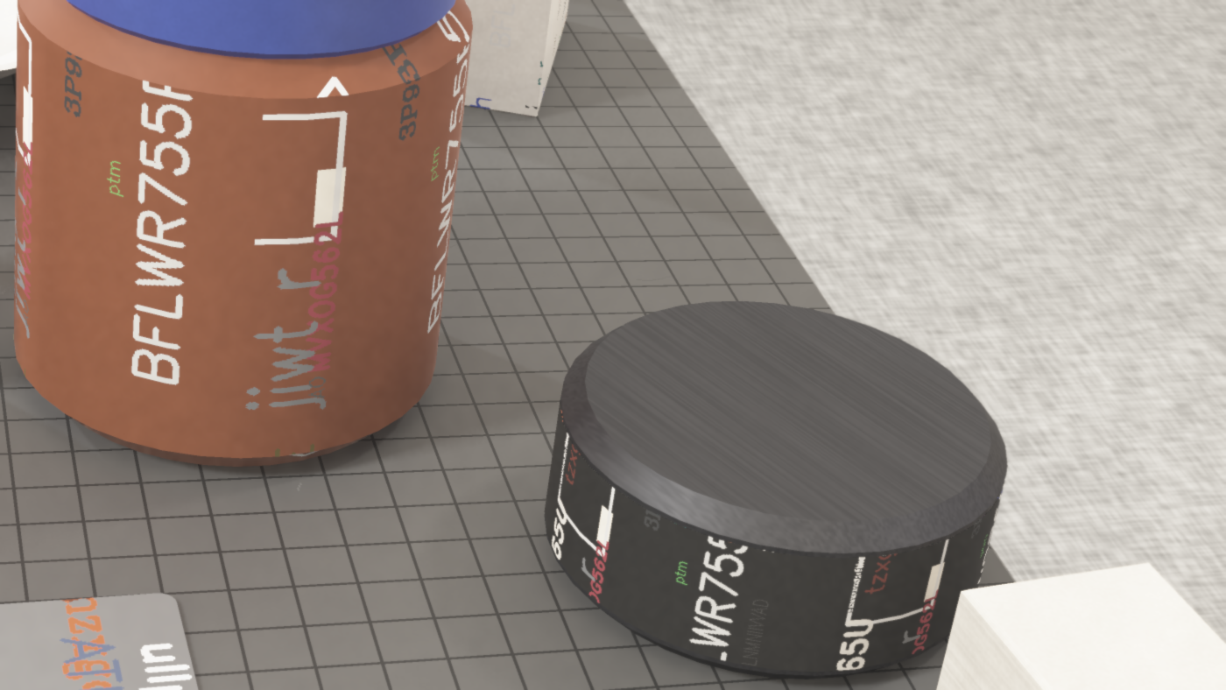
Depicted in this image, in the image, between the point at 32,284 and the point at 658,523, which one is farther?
the point at 32,284

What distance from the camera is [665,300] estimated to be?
0.562 m

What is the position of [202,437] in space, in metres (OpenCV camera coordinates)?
(-0.079, 0.018, 0.470)

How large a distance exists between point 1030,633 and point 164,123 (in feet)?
0.576

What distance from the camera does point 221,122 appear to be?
17.18 inches

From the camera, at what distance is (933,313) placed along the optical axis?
2350 millimetres

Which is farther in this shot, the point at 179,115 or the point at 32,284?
the point at 32,284

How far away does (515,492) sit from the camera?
0.486 meters

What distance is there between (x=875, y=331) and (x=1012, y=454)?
168.4cm

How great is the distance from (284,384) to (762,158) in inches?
84.74

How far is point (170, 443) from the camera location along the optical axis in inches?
18.54

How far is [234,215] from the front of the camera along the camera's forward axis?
44.6cm

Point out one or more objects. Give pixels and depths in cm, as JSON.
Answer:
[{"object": "can", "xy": [772, 489], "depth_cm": 43.5}]

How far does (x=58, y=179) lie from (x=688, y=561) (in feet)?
0.450

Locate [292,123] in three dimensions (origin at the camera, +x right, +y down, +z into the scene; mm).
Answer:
(-57, -40, 439)

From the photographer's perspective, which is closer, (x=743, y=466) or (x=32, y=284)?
(x=743, y=466)

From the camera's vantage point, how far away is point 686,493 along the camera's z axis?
1.414 feet

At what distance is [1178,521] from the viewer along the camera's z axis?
2085 millimetres
